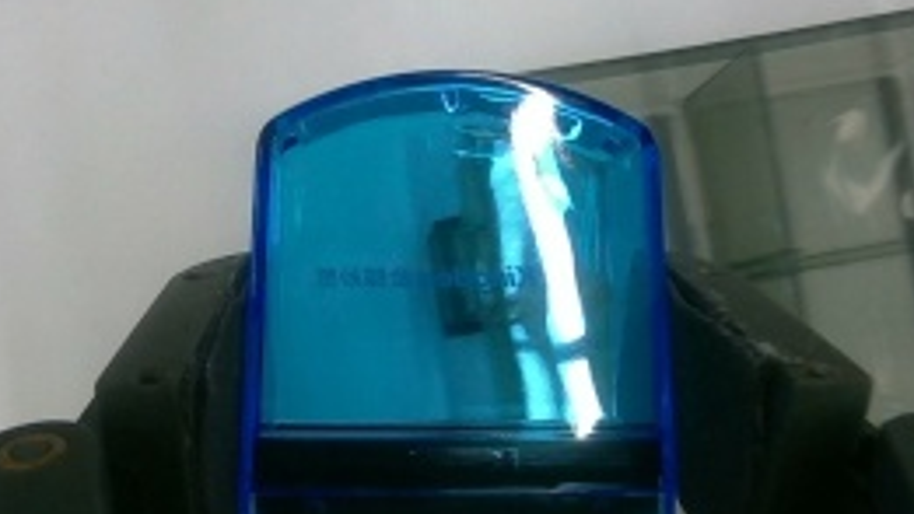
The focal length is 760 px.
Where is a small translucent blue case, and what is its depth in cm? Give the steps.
Position in the image: (460, 442)
Endpoints: (250, 325), (667, 325)
Apparent size = 667 − 250 = 417 px
Real size ≈ 4.9 cm
Depth = focal length × real size / apparent size = 760 × 4.9 / 417 = 8.9 cm
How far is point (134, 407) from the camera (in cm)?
7.1
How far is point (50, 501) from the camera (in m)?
0.06
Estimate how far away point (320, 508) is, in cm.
8.9
